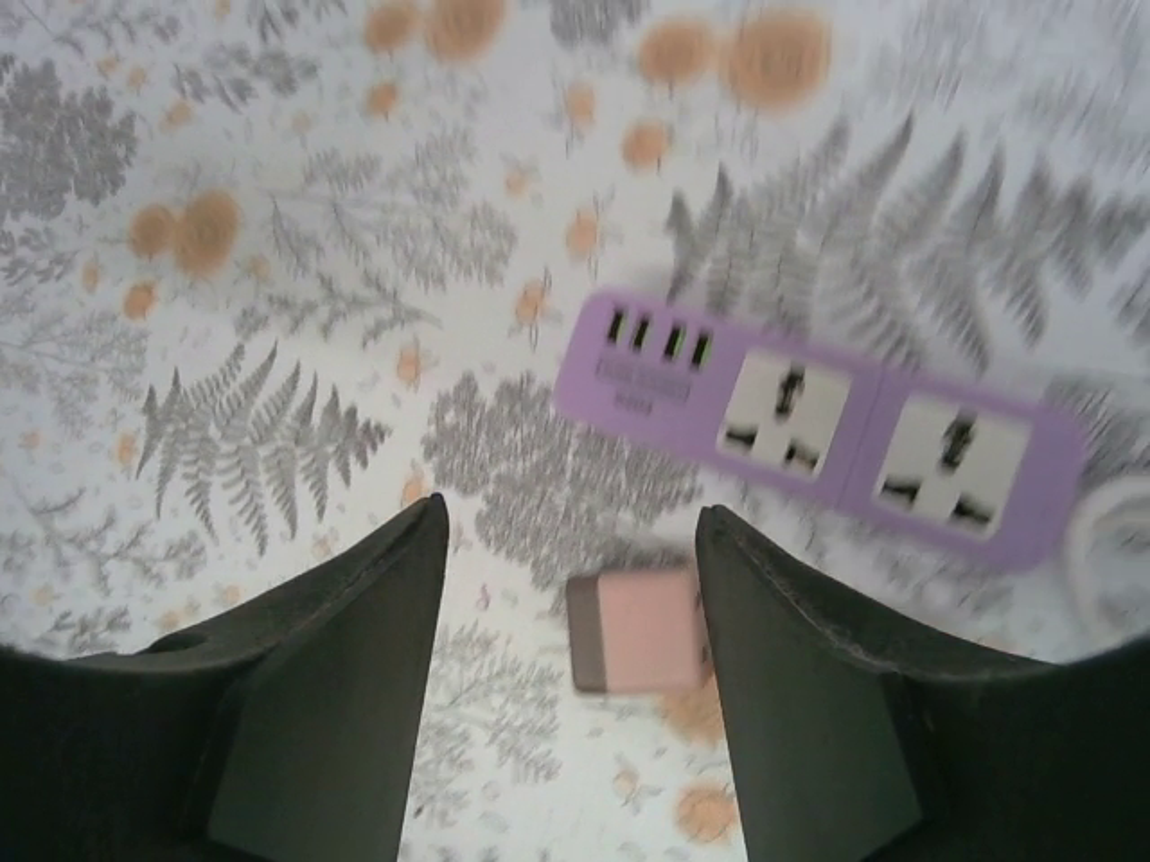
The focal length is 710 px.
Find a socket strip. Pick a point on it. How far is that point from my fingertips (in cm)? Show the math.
Where the fingertips would meet: pixel (570, 519), depth ≈ 14.9 cm
Socket strip: pixel (964, 467), depth ≈ 20.1 cm
Ahead = object depth - fingertip depth = 20.1 - 14.9 = 5.2 cm
Right of the fingertips ≈ 11.2 cm
Down from the fingertips ≈ -0.8 cm
Total distance = sqrt(ahead^2 + right^2 + down^2) = sqrt(5.2^2 + 11.2^2 + (-0.8)^2) = 12.4 cm
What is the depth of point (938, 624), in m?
0.226
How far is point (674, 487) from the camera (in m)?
0.262
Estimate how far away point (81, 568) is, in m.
0.374
